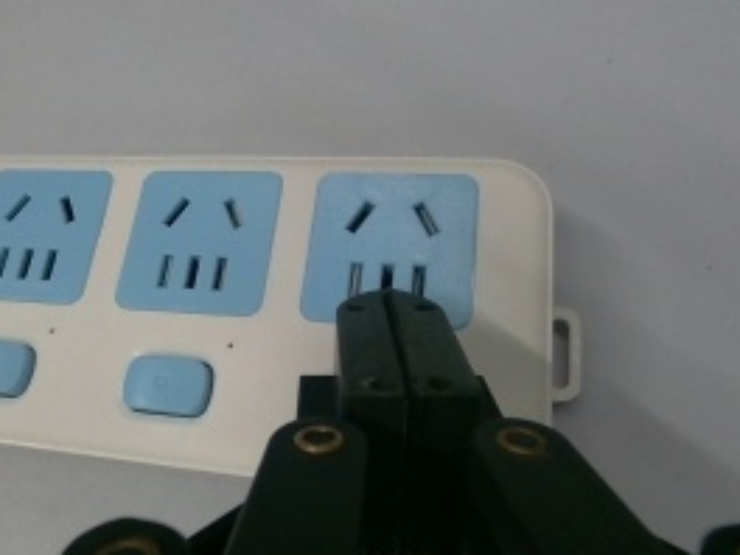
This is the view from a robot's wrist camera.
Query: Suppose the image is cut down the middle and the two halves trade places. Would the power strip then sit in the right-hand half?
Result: Yes
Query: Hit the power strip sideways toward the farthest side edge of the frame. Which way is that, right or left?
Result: Right
